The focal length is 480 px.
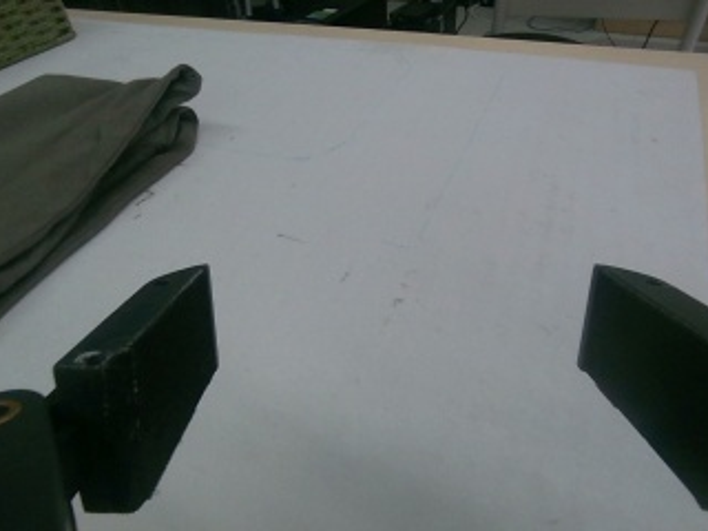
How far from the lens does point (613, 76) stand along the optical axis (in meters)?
0.343

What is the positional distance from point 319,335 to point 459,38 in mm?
353

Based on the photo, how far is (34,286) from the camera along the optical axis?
0.747 feet

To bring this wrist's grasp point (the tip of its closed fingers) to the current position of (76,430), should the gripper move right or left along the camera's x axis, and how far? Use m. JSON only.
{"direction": "left", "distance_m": 0.047}

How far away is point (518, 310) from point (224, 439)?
122 mm

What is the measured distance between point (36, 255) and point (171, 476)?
146 millimetres

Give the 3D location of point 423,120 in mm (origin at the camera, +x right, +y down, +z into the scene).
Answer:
(46, -95, 316)

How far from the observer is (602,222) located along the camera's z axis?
0.230m

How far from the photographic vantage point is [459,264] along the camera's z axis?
216 millimetres

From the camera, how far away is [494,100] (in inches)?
12.96

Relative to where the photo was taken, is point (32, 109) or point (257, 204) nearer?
point (257, 204)

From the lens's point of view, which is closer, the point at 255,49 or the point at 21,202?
the point at 21,202

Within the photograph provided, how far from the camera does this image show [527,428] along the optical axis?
158 mm

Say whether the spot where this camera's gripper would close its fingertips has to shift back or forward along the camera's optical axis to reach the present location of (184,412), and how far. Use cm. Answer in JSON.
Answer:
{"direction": "back", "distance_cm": 2.8}

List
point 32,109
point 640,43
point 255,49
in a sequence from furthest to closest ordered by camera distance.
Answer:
point 640,43
point 255,49
point 32,109

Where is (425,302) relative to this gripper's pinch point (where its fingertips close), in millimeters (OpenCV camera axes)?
(21, 9, 89)

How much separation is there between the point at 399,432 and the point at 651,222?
16.2 centimetres

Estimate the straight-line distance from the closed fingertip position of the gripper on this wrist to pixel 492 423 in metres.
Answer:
0.077

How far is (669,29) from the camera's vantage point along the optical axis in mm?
1668

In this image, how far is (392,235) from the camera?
0.234 meters

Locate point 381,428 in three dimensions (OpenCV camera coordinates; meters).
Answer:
(0.009, 0.055, 0.162)

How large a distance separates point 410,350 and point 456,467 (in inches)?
1.84

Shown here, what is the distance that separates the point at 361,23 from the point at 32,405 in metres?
1.810

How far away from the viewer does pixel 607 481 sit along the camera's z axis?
0.144 meters

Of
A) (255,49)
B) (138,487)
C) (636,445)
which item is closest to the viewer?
(138,487)

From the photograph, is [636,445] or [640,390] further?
[636,445]

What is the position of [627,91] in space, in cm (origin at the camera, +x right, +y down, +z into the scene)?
(18.6, -11.8, 32.5)
